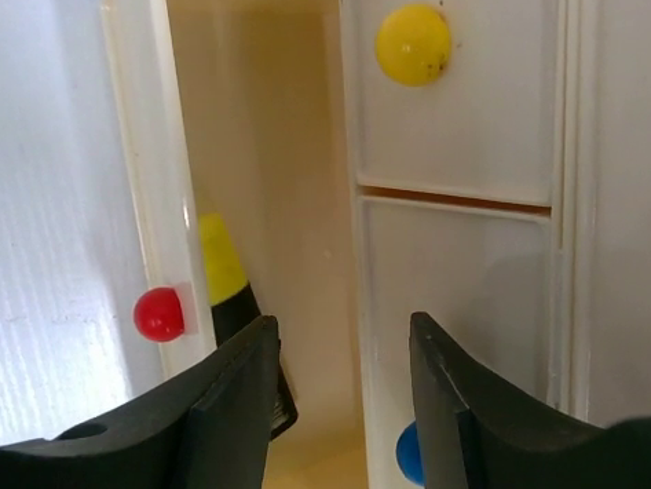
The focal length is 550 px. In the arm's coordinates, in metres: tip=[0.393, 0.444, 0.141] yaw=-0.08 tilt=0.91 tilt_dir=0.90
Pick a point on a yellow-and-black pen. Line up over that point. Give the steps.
Yellow-and-black pen: at (226, 287)
Going straight down, the gripper lands at: (223, 276)
Error right in the picture ~ 0.000 m
Error up in the picture ~ -0.005 m
Picture right, in the arm's axes = (cos(yaw), sin(yaw)) = (cos(-0.08), sin(-0.08)) = (0.997, -0.080)
Picture up, in the arm's axes = (-sin(yaw), cos(yaw)) = (0.080, 0.997)
Move = error right * picture right + error up * picture up = 0.000 * (0.997, -0.080) + (-0.005) * (0.080, 0.997) = (0.000, -0.005) m
New position = tip + move = (0.393, 0.444) + (0.000, -0.005) = (0.393, 0.439) m
Length of the move = sqrt(0.000**2 + (-0.005)**2) = 0.005 m
Lined up already (within 0.02 m)? 0.005 < 0.02, so yes
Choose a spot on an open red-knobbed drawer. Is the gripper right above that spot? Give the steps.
Open red-knobbed drawer: at (264, 128)
Going straight down, the gripper lands at: (223, 276)
Error right in the picture ~ 0.025 m
Error up in the picture ~ 0.060 m
Picture right, in the arm's axes = (cos(yaw), sin(yaw)) = (cos(-0.08), sin(-0.08)) = (0.997, -0.080)
Picture up, in the arm's axes = (-sin(yaw), cos(yaw)) = (0.080, 0.997)
Move = error right * picture right + error up * picture up = 0.025 * (0.997, -0.080) + 0.060 * (0.080, 0.997) = (0.030, 0.058) m
New position = tip + move = (0.393, 0.444) + (0.030, 0.058) = (0.423, 0.502) m
Length of the move = sqrt(0.030**2 + 0.058**2) = 0.065 m
Lined up (within 0.02 m)? 0.065 >= 0.02, so no
